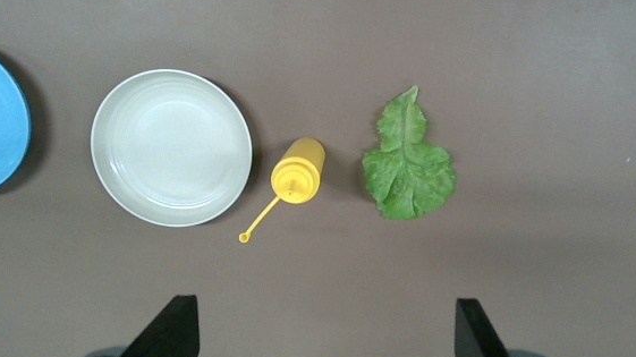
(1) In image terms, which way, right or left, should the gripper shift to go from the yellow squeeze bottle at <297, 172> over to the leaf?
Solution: right
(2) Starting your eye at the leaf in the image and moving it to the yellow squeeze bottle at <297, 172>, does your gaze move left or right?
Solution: left
